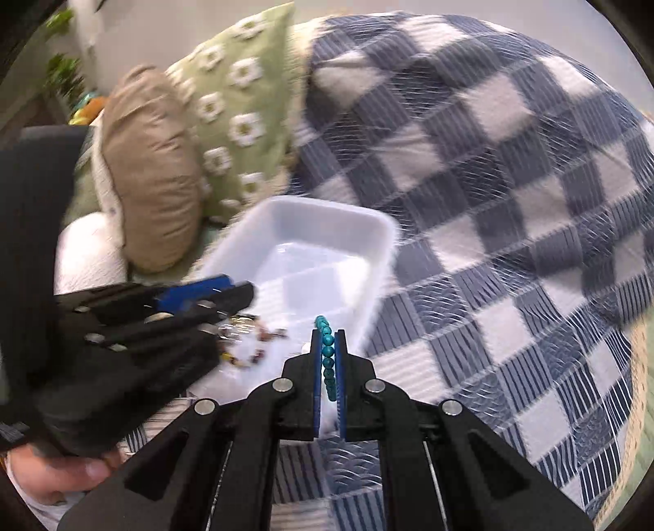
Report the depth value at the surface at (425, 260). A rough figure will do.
Approximately 34 cm

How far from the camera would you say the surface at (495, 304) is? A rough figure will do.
Approximately 28 cm

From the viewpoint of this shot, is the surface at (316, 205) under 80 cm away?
Yep

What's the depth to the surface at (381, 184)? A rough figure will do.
Approximately 35 cm

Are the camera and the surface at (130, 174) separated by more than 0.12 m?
Yep

